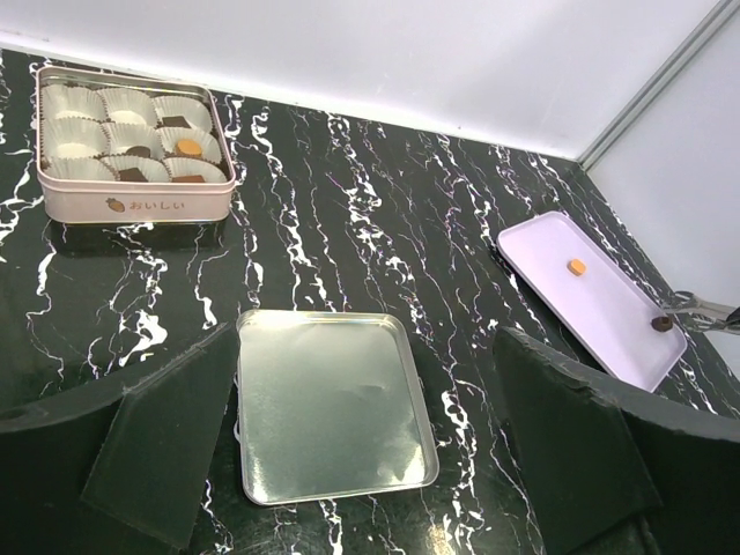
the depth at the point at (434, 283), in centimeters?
59.5cm

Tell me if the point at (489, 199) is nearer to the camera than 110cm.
yes

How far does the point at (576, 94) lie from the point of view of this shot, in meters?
0.889m

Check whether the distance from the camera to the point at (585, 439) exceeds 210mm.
no

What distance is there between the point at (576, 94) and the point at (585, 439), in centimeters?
96.8cm

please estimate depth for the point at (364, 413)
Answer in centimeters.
44.4cm

